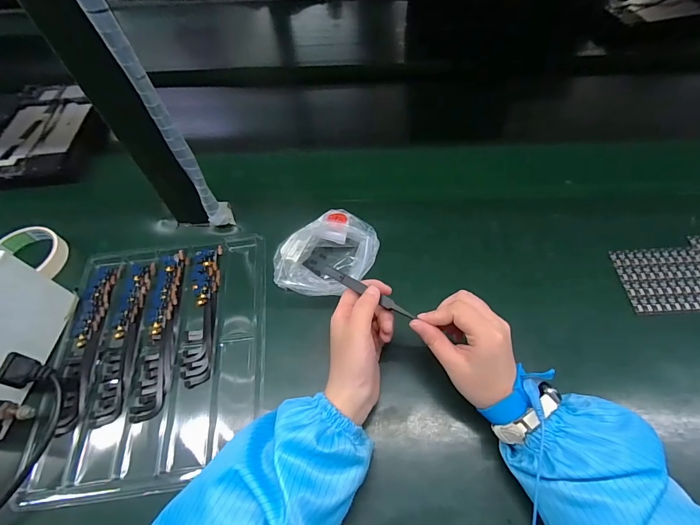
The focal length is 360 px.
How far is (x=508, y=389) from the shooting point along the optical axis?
30.0 cm

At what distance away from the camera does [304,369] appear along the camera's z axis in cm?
39.5

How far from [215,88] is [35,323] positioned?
23.65 inches

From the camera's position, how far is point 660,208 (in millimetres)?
426

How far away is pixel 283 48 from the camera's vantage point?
37.83 inches

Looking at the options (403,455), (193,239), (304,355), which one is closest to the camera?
(403,455)

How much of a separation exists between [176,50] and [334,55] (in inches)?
20.61

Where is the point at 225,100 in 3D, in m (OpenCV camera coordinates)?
(-0.274, -0.359, 0.823)

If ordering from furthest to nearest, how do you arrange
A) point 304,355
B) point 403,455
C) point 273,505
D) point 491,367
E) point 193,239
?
point 193,239 → point 304,355 → point 403,455 → point 491,367 → point 273,505

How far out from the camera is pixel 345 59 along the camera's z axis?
3.332ft

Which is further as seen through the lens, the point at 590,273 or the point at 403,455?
the point at 590,273

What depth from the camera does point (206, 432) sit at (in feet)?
1.17

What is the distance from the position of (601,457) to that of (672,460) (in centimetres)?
12.2

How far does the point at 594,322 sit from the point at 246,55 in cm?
132.6

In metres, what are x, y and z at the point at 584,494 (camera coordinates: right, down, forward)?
(0.174, 0.173, 0.262)

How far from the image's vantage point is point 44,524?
1.070 ft

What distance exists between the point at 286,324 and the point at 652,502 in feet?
1.15

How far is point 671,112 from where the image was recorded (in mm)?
1315

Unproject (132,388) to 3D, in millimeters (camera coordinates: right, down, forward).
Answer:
(-224, 131, 379)

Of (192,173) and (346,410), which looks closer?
(346,410)

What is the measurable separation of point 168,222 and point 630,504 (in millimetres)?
551

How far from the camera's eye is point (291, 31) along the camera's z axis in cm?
93.5

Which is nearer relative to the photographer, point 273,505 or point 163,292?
point 273,505
